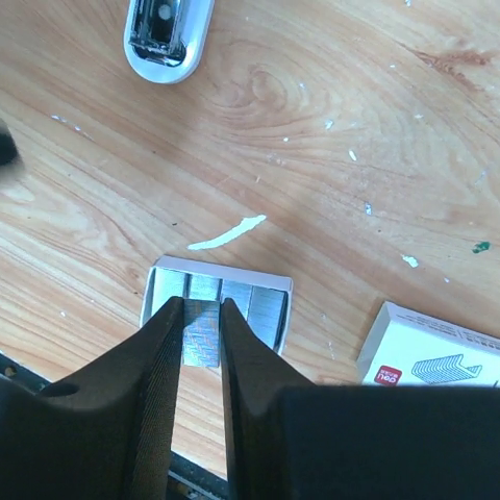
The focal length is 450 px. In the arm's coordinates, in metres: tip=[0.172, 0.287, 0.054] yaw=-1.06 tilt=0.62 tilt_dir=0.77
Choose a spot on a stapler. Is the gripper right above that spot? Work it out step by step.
Stapler: at (166, 26)
Spot straight below the gripper: (215, 281)
Offset right in the picture ≈ -0.016 m
Offset up in the picture ≈ 0.090 m
Picture right, in the arm's axes = (cos(yaw), sin(yaw)) = (cos(-1.06), sin(-1.06)) = (0.489, -0.872)
Picture up, in the arm's axes = (-sin(yaw), cos(yaw)) = (0.872, 0.489)
Move = offset right × picture right + offset up × picture up = -0.016 × (0.489, -0.872) + 0.090 × (0.872, 0.489) = (0.071, 0.058) m
Target = tip + move = (0.172, 0.287) + (0.071, 0.058) = (0.243, 0.345) m
Length of the move = √(0.071² + 0.058²) = 0.092 m
Lined up (within 0.02 m)? 0.092 ≥ 0.02, so no
